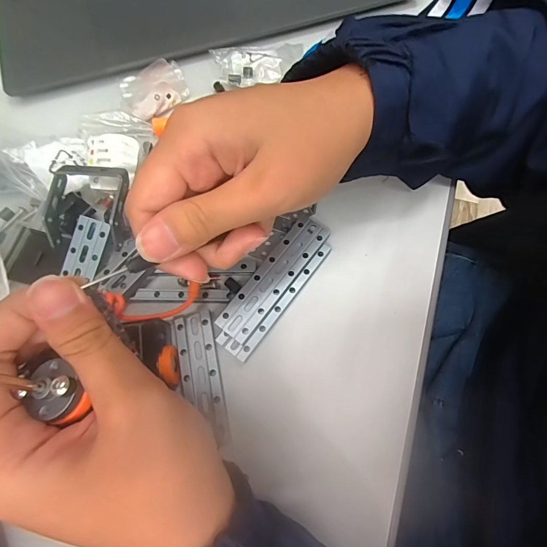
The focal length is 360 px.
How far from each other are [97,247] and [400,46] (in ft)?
0.68

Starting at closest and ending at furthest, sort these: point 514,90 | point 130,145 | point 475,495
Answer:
1. point 514,90
2. point 130,145
3. point 475,495

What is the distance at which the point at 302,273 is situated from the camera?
0.789ft

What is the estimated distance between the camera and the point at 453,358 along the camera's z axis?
1.223 ft

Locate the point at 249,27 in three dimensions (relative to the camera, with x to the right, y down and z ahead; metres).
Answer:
(-0.020, -0.206, 0.302)

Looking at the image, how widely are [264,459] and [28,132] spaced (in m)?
0.30

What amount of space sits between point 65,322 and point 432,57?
7.97 inches

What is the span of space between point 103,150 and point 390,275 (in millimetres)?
215

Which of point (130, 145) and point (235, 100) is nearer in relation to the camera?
point (235, 100)

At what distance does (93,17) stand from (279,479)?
1.223 ft

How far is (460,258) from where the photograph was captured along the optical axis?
409mm

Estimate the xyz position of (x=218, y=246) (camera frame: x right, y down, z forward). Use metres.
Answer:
(-0.025, -0.012, 0.167)

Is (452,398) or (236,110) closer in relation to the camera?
(236,110)

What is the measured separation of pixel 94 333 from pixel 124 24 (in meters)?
0.28

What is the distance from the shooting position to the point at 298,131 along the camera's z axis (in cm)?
14.2

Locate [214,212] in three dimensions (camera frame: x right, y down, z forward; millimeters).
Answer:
(-24, -25, 146)

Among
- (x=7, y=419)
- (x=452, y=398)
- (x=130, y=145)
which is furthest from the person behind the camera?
(x=452, y=398)

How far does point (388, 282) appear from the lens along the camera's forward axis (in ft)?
0.82

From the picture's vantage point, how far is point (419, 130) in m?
0.18

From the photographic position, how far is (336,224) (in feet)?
0.85

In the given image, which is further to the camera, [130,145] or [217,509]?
[130,145]

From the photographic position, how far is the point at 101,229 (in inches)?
9.38

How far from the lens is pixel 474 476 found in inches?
12.34
